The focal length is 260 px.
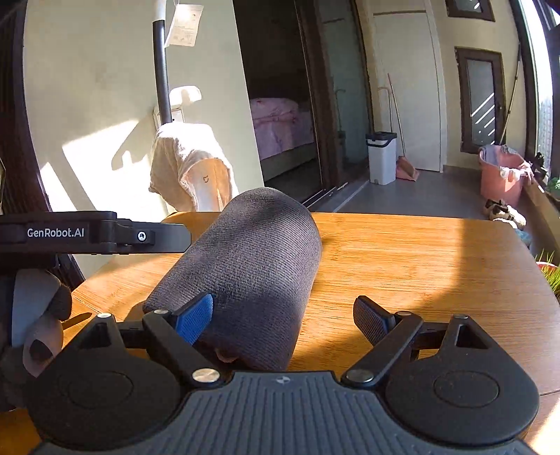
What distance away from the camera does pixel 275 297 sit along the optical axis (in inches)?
5.79

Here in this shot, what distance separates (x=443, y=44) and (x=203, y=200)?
2.34m

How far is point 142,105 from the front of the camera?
1.923 feet

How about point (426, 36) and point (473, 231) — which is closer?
point (473, 231)

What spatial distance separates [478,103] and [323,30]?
1430 mm

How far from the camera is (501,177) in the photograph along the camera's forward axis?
1215 millimetres

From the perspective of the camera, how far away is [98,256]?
574 mm

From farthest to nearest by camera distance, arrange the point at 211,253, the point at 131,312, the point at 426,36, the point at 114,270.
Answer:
the point at 426,36, the point at 114,270, the point at 131,312, the point at 211,253

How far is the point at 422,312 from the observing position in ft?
0.62

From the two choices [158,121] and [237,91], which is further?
[237,91]

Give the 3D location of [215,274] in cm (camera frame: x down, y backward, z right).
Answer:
(2.1, -14.7, -3.9)

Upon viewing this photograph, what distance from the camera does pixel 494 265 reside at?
0.21 m

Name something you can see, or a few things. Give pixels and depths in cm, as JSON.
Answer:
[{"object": "table", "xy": [420, 252], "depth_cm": 26.1}]

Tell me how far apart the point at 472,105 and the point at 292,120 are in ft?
5.30

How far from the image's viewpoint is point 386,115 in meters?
2.01

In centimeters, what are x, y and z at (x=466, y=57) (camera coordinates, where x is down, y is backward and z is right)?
(-150.0, -137.0, 152.9)

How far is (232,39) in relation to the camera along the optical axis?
29.51 inches

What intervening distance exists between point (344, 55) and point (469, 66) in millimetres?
1124
